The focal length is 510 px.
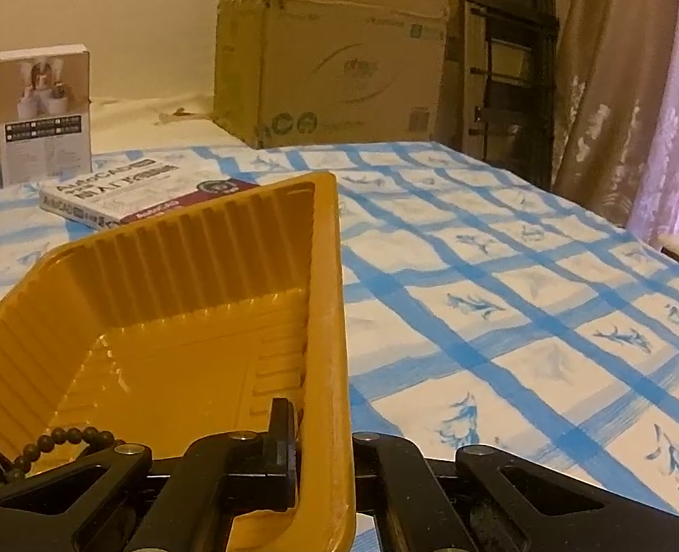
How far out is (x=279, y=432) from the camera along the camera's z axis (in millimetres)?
106

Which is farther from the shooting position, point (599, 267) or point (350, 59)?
point (350, 59)

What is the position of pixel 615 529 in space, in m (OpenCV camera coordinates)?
(0.039, 0.034, 0.058)

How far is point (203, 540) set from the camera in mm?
61

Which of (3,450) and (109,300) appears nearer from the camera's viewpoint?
(3,450)

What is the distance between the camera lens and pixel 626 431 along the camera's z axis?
1.001 feet

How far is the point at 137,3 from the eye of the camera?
106.8 centimetres

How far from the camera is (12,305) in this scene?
23.6cm

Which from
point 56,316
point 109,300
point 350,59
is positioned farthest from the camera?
point 350,59

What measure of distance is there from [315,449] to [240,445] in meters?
0.016

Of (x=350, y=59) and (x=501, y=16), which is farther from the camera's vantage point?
(x=501, y=16)

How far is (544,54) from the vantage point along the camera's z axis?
159.7 cm

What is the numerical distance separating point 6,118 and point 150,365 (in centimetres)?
50.3

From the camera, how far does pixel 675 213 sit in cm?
129.5

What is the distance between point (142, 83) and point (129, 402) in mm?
1138

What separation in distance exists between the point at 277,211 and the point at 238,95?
2.317 ft

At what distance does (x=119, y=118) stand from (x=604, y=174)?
1476mm

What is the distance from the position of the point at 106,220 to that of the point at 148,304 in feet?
0.748

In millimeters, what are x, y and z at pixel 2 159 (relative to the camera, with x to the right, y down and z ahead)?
(-443, -158, 567)

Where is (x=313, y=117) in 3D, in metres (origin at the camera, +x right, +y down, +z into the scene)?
(-0.043, -0.283, 0.894)

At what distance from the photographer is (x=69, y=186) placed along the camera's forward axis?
54.4cm

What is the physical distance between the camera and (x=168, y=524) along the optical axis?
0.203ft

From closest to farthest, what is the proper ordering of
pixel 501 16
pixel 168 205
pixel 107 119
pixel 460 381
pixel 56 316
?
pixel 56 316
pixel 460 381
pixel 168 205
pixel 107 119
pixel 501 16
